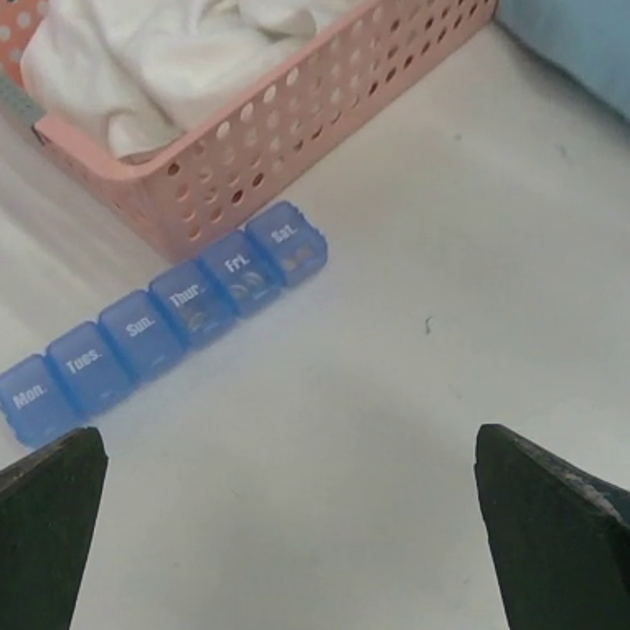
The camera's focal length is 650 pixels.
To grasp the blue translucent pill organiser @ (193,304), the jaws have to slide left.
Along where the gripper points, the separation between its tips and the blue translucent pill organiser @ (193,304) is 5 inches.
